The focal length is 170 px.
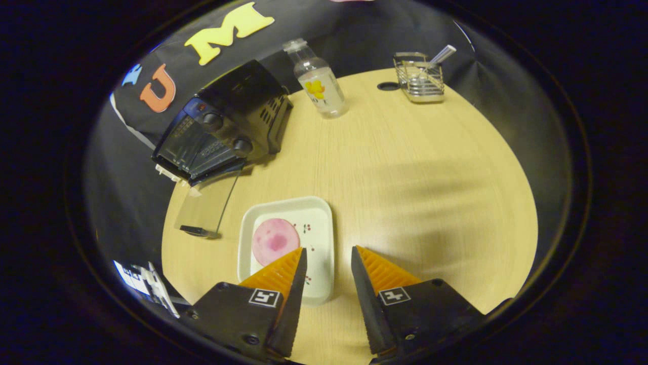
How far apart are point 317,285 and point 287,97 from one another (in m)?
0.442

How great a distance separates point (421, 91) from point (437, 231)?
9.42 inches

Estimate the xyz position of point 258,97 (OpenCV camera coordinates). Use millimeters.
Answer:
(-123, -190, 243)

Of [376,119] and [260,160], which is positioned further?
[260,160]

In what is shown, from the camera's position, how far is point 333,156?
8.78 inches

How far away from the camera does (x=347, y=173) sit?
200mm

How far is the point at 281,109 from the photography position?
1.031ft

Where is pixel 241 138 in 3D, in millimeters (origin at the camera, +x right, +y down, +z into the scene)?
(-127, -84, 217)

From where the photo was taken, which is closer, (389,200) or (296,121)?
(389,200)

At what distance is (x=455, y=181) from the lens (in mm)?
136

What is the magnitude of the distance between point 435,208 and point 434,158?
7.1 centimetres

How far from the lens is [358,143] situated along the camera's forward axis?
0.218 metres

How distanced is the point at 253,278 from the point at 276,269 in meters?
0.020

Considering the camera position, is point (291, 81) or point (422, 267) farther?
point (291, 81)

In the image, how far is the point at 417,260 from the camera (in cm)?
11.8

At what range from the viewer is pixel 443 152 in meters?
0.158

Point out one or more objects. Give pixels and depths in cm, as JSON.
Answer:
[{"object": "white tray", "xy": [317, 263], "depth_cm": 15.6}]

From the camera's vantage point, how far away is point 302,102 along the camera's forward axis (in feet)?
1.200
